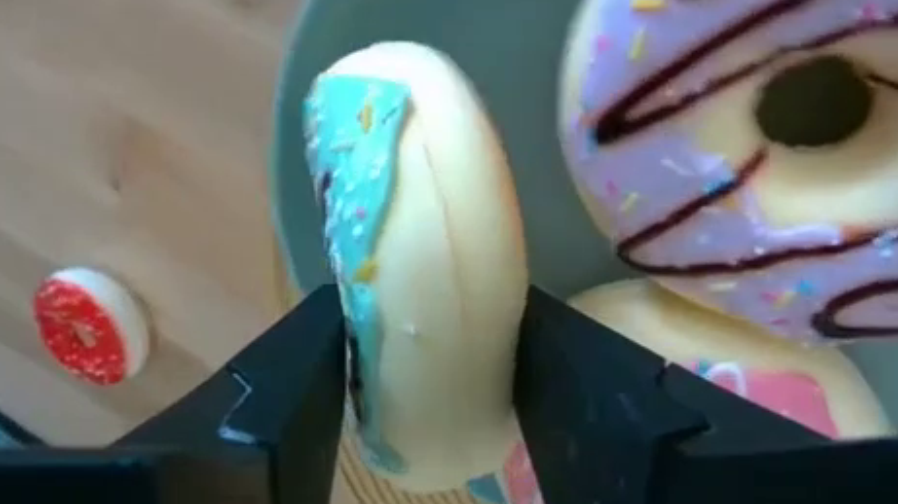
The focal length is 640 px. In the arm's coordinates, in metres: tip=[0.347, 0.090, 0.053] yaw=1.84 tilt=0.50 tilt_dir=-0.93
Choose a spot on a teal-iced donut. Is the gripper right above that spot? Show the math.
Teal-iced donut: pixel (410, 234)
Spot straight below the gripper: (439, 322)
Offset right in the picture ≈ -0.002 m
Offset up in the picture ≈ 0.024 m
Picture right, in the arm's axes = (cos(yaw), sin(yaw)) = (cos(1.84), sin(1.84)) = (-0.266, 0.964)
Picture up, in the arm's axes = (-sin(yaw), cos(yaw)) = (-0.964, -0.266)
Move = offset right · picture right + offset up · picture up = -0.002 · (-0.266, 0.964) + 0.024 · (-0.964, -0.266) = (-0.023, -0.008) m
Target = tip + move = (0.347, 0.090) + (-0.023, -0.008) = (0.324, 0.082) m
Length of the move = √((-0.023)² + (-0.008)²) = 0.024 m
Lined up (within 0.02 m)? 0.024 ≥ 0.02, so no
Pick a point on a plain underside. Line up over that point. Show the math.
Plain underside: pixel (487, 271)
Spot straight below the gripper: (439, 322)
Offset right in the picture ≈ 0.009 m
Offset up in the picture ≈ 0.019 m
Picture right, in the arm's axes = (cos(yaw), sin(yaw)) = (cos(1.84), sin(1.84)) = (-0.266, 0.964)
Picture up, in the arm's axes = (-sin(yaw), cos(yaw)) = (-0.964, -0.266)
Move = offset right · picture right + offset up · picture up = 0.009 · (-0.266, 0.964) + 0.019 · (-0.964, -0.266) = (-0.021, 0.004) m
Target = tip + move = (0.347, 0.090) + (-0.021, 0.004) = (0.326, 0.094) m
Length of the move = √((-0.021)² + 0.004²) = 0.021 m
Already lined up (within 0.02 m)? 0.021 ≥ 0.02, so no
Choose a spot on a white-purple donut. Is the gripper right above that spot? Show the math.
White-purple donut: pixel (811, 96)
Spot straight below the gripper: (439, 322)
Offset right in the picture ≈ 0.048 m
Offset up in the picture ≈ 0.035 m
Picture right, in the arm's axes = (cos(yaw), sin(yaw)) = (cos(1.84), sin(1.84)) = (-0.266, 0.964)
Picture up, in the arm's axes = (-sin(yaw), cos(yaw)) = (-0.964, -0.266)
Move = offset right · picture right + offset up · picture up = 0.048 · (-0.266, 0.964) + 0.035 · (-0.964, -0.266) = (-0.047, 0.037) m
Target = tip + move = (0.347, 0.090) + (-0.047, 0.037) = (0.300, 0.127) m
Length of the move = √((-0.047)² + 0.037²) = 0.060 m
Lined up (within 0.02 m)? 0.060 ≥ 0.02, so no
